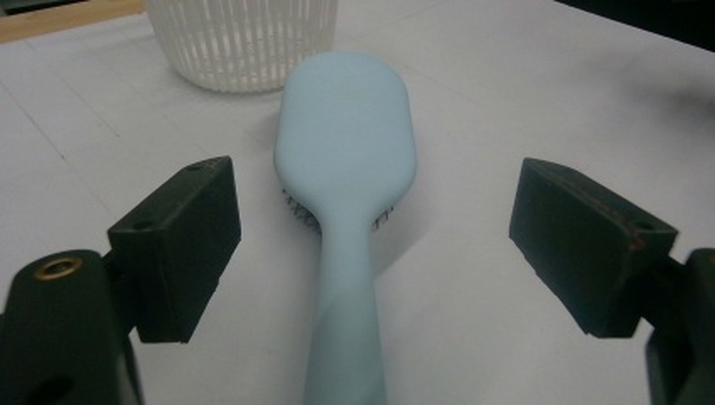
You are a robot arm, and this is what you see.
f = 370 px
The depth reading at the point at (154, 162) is 20.9 cm.
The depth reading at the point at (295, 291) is 16.5 cm.
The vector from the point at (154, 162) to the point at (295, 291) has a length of 11.7 cm.
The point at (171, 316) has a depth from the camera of 7.2 cm.
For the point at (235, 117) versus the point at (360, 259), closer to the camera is the point at (360, 259).
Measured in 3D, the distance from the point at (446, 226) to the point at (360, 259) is 7.2 cm.
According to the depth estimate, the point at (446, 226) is 19.9 cm from the camera.
